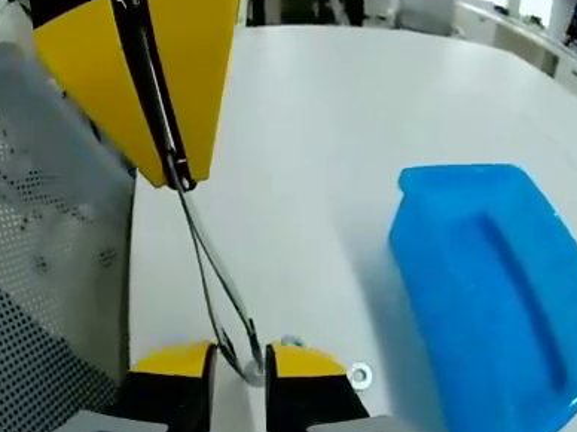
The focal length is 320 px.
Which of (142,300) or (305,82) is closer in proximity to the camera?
(142,300)

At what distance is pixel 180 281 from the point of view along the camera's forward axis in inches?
6.94

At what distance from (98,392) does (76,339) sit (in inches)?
1.40

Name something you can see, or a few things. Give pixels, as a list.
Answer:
- blue container (501, 300)

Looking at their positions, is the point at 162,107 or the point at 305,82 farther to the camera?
the point at 305,82

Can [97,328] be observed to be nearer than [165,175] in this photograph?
No

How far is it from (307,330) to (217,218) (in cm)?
9.8

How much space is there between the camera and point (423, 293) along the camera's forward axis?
0.17 metres

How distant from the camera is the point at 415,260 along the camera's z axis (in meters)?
0.17

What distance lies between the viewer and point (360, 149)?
284 millimetres

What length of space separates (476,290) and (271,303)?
0.14m

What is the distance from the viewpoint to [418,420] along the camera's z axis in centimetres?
12.9

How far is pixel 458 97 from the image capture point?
40.5 centimetres

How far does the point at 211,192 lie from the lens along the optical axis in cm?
23.0

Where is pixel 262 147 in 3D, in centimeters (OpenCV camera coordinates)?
(-2.3, -6.1, 27.4)

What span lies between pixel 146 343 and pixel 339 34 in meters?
0.66

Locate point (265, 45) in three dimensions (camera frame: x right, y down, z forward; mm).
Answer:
(-32, -300, 495)

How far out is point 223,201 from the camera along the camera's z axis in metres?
0.23
